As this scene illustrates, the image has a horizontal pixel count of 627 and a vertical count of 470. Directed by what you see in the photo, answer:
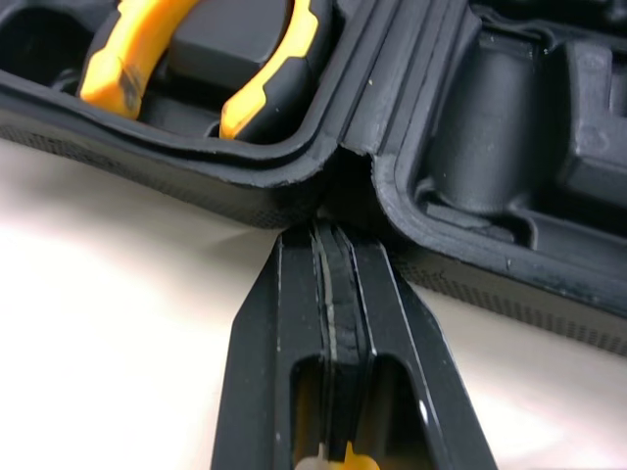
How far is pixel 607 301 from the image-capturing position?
64 mm

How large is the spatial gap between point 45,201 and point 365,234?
0.093 m

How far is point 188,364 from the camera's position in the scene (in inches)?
3.55

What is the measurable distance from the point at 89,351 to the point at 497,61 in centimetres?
13.8

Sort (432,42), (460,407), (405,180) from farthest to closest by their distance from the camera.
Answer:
(432,42)
(405,180)
(460,407)

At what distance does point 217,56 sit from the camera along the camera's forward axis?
9.6 centimetres

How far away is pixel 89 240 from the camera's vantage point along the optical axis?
0.340 feet

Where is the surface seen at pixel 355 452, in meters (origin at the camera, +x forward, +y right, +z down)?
(0.064, 0.007, 0.037)

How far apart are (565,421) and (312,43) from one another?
104 mm

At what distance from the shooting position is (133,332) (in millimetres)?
94

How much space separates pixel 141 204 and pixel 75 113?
0.033 metres

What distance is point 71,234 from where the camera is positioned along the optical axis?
10.5 cm

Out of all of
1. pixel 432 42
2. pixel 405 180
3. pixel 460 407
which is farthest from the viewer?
pixel 432 42

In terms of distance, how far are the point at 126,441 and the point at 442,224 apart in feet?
0.267

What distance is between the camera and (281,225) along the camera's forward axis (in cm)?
9.3

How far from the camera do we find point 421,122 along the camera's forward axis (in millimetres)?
80

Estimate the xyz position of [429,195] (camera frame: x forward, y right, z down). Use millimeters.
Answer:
(88, 26, -9)

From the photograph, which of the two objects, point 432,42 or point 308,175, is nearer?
point 308,175

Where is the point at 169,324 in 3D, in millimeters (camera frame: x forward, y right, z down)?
(94, -35, 22)

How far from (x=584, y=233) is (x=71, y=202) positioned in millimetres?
131

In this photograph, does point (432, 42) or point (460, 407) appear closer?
point (460, 407)

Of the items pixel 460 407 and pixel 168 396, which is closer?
pixel 460 407

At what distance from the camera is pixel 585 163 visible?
0.081 meters
